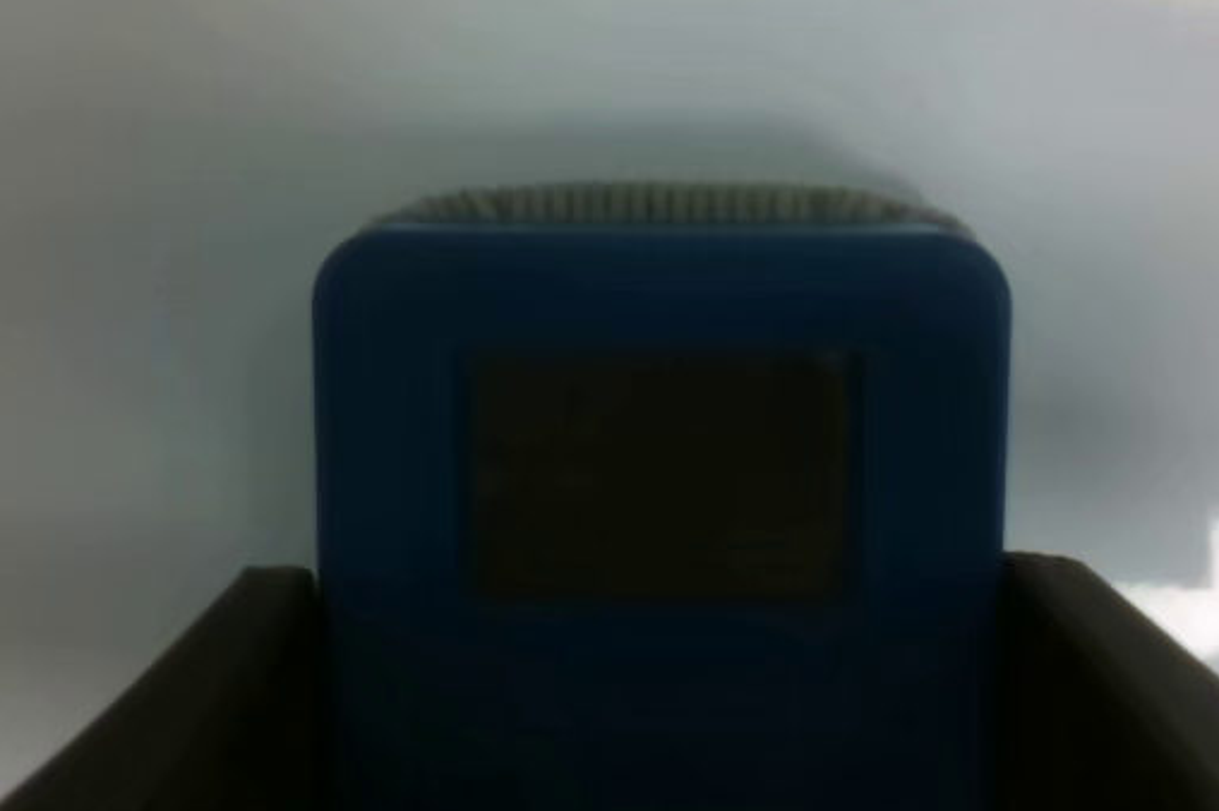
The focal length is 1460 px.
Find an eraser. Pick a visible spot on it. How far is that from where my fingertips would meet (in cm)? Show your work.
Where the fingertips would meet: at (647, 704), depth ≈ 12.0 cm
Eraser: at (661, 483), depth ≈ 11.6 cm
Forward = object depth - fingertip depth = 11.6 - 12.0 = -0.4 cm
Right of the fingertips ≈ 0.1 cm
Down from the fingertips ≈ -1.8 cm
Straight-line distance = sqrt(forward^2 + right^2 + down^2) = sqrt((-0.4)^2 + 0.1^2 + (-1.8)^2) = 1.8 cm
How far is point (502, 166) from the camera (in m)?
0.138
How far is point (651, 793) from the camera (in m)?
0.117
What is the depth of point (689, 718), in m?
0.117
